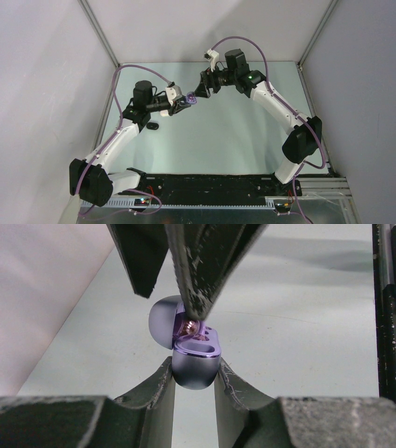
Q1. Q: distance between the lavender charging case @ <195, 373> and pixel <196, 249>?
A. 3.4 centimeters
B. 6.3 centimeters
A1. B. 6.3 centimeters

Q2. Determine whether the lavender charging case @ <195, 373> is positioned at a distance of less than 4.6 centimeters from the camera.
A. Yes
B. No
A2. B. No

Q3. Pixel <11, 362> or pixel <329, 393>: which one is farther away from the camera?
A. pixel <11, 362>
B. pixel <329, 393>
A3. A. pixel <11, 362>

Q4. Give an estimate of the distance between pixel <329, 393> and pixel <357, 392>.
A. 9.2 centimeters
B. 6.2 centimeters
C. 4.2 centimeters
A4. C. 4.2 centimeters

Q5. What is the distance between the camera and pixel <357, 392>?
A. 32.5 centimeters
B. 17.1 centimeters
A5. A. 32.5 centimeters

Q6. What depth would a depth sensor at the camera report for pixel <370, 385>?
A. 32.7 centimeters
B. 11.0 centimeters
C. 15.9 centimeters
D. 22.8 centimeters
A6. A. 32.7 centimeters

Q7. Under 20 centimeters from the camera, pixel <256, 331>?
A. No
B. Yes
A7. A. No

